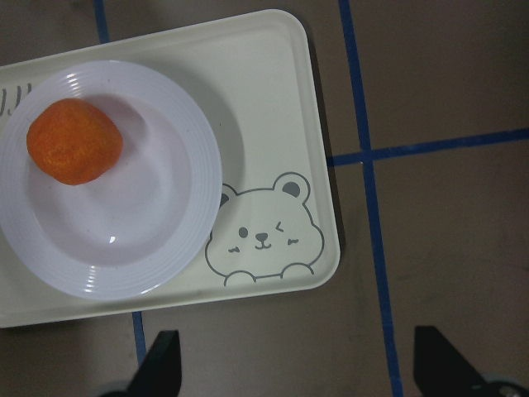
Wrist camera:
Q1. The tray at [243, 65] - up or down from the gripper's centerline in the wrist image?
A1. up

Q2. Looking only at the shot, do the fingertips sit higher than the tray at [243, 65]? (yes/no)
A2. No

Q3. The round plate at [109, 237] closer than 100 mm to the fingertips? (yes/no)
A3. No

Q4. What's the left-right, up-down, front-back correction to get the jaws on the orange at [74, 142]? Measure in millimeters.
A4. 170 left, 90 up and 163 forward

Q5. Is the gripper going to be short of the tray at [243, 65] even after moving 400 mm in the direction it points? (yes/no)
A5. No

